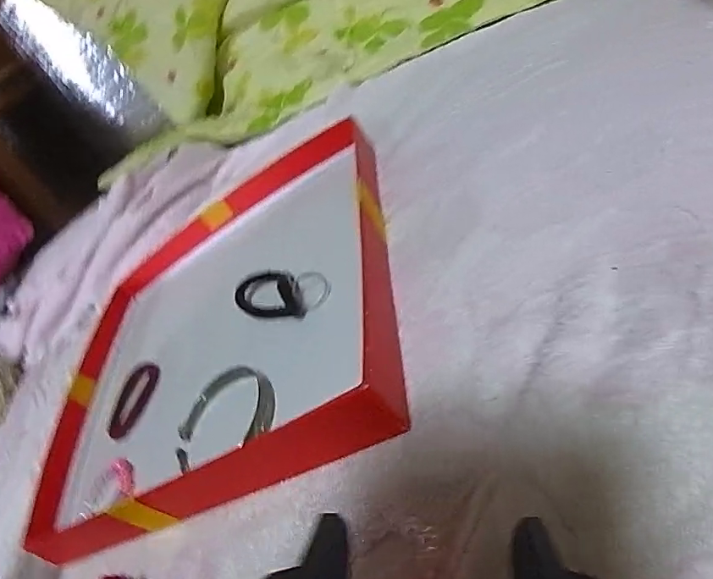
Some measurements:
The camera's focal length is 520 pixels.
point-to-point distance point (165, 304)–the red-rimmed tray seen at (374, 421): 279 millimeters
